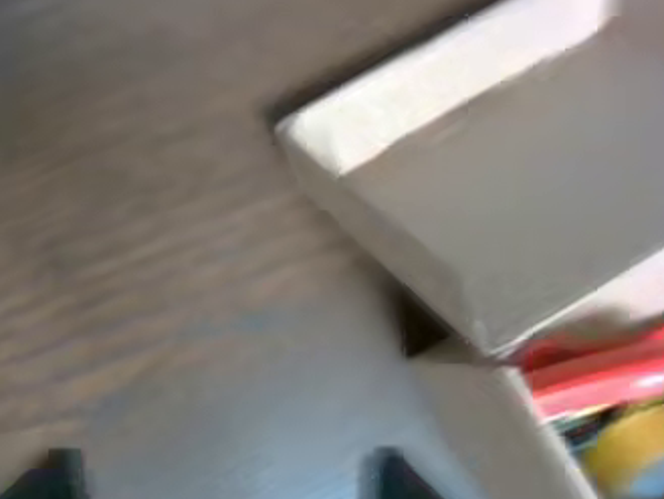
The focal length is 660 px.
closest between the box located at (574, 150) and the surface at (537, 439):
surface at (537, 439)
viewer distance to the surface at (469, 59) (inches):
13.9
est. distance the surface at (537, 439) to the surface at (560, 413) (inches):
3.6
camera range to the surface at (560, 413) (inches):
12.7
